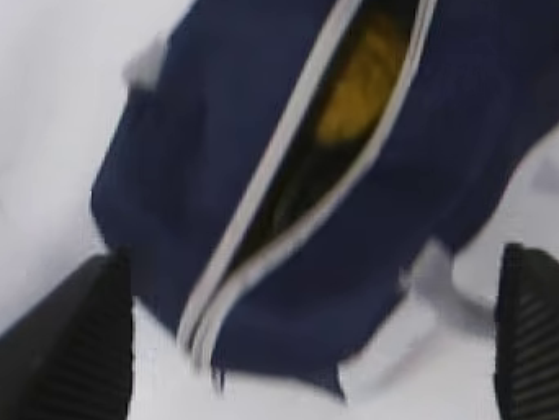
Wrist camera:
From the camera, how far is the spot at x=553, y=249 (millimetres)? Tell me briefly.

Approximately 464 mm.

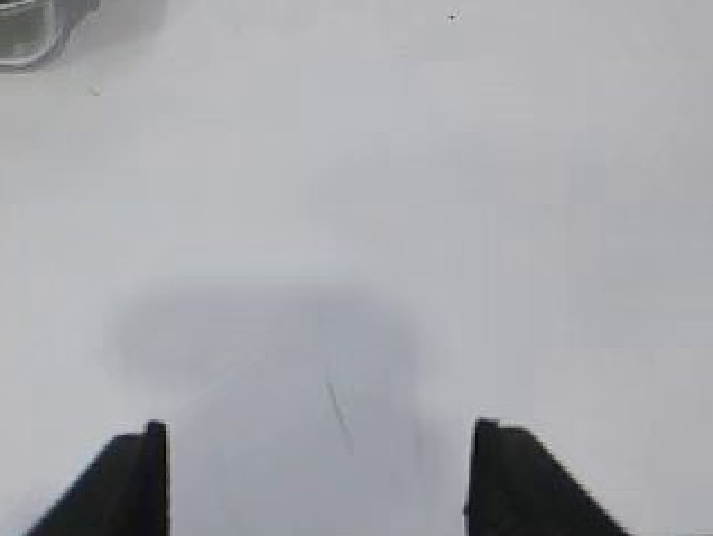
From the camera, how far is the spot at x=386, y=505 (millimetres)? Tell me briefly.

Approximately 336 mm.

